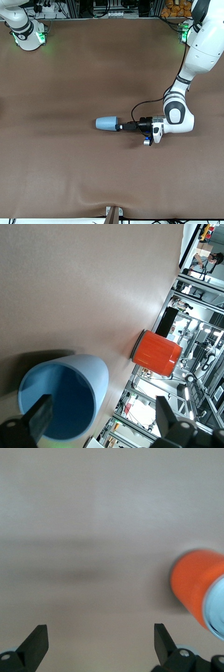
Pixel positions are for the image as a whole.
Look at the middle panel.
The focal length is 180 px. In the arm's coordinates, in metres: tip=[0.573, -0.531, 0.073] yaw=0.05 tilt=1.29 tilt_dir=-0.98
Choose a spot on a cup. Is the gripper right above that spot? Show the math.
Cup: pixel (65, 399)
Going straight down, the gripper lands at: (89, 398)
Gap right in the image ≈ -0.009 m
Gap up in the image ≈ -0.068 m
Image right, in the arm's axes = (cos(yaw), sin(yaw)) = (cos(0.05), sin(0.05)) = (0.999, 0.050)
Image up, in the arm's axes = (-sin(yaw), cos(yaw)) = (-0.050, 0.999)
Move = gap right × image right + gap up × image up = -0.009 × (0.999, 0.050) + (-0.068) × (-0.050, 0.999) = (-0.006, -0.068) m
Target = tip + move = (0.573, -0.531) + (-0.006, -0.068) = (0.567, -0.599) m
Length of the move = √((-0.006)² + (-0.068)²) = 0.068 m
Lined up (within 0.02 m)? 0.068 ≥ 0.02, so no
